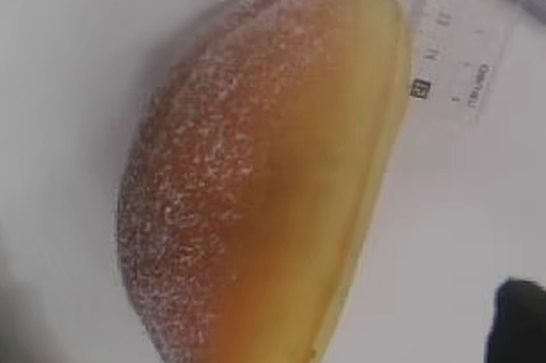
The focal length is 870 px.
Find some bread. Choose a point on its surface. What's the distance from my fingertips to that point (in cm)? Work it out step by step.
Where the fingertips would meet: pixel (242, 346), depth: about 12.0 cm
Bread: pixel (265, 136), depth: about 19.6 cm
Forward = object depth - fingertip depth = 19.6 - 12.0 = 7.6 cm
Right of the fingertips: about 0.7 cm
Down from the fingertips: about -2.7 cm
Total distance = sqrt(forward^2 + right^2 + down^2) = sqrt(7.6^2 + 0.7^2 + (-2.7)^2) = 8.1 cm
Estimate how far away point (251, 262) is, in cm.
19.9
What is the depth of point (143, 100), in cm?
24.9
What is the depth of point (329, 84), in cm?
20.0
